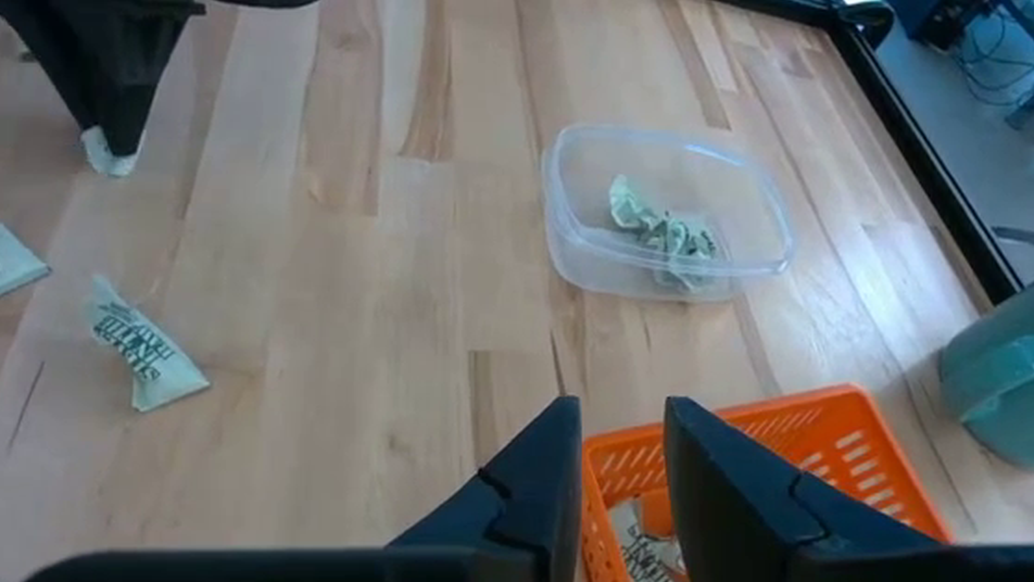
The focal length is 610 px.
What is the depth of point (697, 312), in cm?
35.7
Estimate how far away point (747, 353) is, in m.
0.35
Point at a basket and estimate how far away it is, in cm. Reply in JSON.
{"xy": [823, 429], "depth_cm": 29.3}
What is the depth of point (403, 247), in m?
0.32
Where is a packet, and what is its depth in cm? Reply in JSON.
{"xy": [167, 377], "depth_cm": 23.4}
